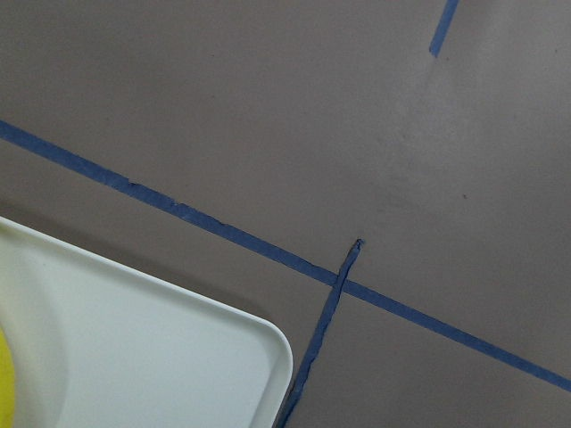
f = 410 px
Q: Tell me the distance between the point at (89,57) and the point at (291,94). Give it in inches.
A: 5.3 in
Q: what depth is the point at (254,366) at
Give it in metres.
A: 0.288 m
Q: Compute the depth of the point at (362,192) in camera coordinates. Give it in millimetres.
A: 321 mm
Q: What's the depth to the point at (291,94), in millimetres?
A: 305 mm
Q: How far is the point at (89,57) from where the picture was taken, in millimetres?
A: 263 mm
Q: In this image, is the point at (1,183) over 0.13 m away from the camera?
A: Yes
